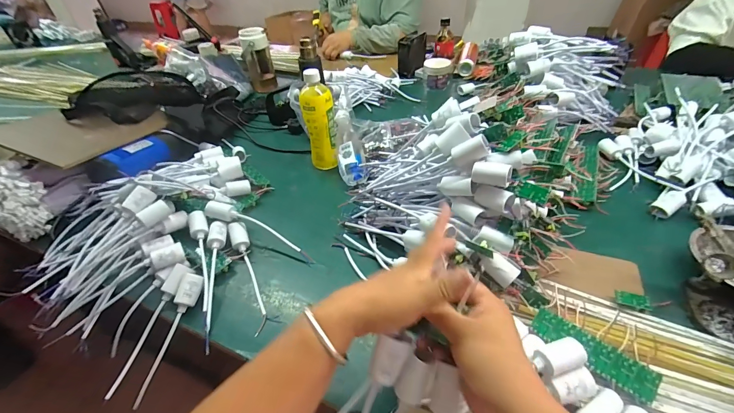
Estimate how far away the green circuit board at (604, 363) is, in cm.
36.6
